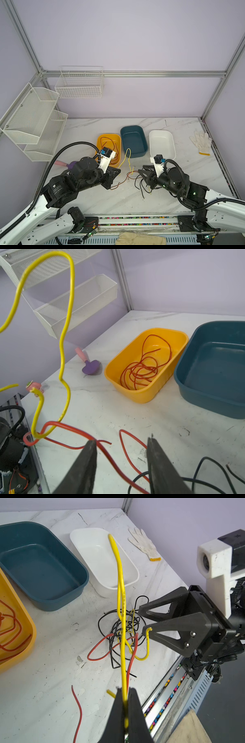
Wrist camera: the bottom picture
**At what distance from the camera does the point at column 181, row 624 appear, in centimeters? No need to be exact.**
The point at column 181, row 624 sits about 17 cm away.

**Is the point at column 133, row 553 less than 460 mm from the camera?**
No

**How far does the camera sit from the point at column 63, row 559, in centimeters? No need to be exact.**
Roughly 43 cm from the viewpoint.

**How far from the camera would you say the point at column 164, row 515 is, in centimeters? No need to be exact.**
The point at column 164, row 515 sits about 67 cm away.

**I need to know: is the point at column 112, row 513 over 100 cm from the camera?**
No

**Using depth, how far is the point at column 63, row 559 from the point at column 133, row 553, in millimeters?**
Best guess: 320 mm.

